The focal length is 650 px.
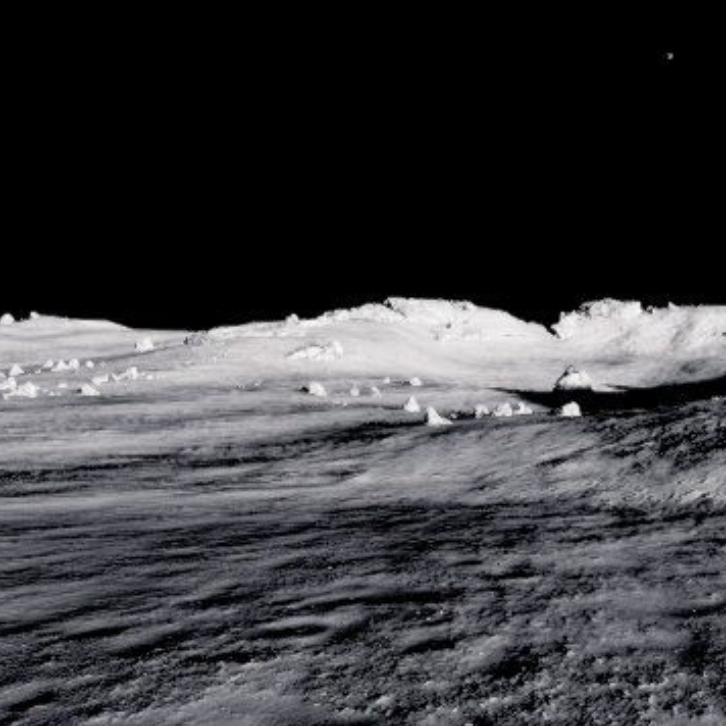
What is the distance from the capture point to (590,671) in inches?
240

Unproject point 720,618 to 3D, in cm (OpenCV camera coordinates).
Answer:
(470, 336, 757)

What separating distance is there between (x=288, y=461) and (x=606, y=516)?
16.9 m

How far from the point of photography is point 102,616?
28.9ft

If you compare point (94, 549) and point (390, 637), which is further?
point (94, 549)

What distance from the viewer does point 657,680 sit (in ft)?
19.1

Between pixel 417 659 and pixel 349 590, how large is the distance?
2968mm

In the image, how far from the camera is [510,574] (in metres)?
10.2

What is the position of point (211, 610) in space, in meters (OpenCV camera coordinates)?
(-2.03, 3.43, 8.83)

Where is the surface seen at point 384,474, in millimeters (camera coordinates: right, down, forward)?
(922, 4513, 25290)

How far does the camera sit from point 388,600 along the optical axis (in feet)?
29.2

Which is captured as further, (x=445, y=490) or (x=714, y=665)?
(x=445, y=490)

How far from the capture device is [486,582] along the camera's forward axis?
9740mm

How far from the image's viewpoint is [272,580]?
34.1ft

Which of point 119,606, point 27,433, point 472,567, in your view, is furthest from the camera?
point 27,433

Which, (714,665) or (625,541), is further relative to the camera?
(625,541)

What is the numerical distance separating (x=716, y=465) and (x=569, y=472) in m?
5.01

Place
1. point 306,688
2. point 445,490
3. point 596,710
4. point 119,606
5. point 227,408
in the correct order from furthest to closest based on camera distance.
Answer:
point 227,408
point 445,490
point 119,606
point 306,688
point 596,710

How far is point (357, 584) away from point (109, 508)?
1193cm

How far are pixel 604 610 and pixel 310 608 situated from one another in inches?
158

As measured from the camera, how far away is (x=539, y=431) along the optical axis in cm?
3015

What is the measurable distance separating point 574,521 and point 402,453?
14.3m

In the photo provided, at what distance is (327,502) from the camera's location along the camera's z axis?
19769 mm
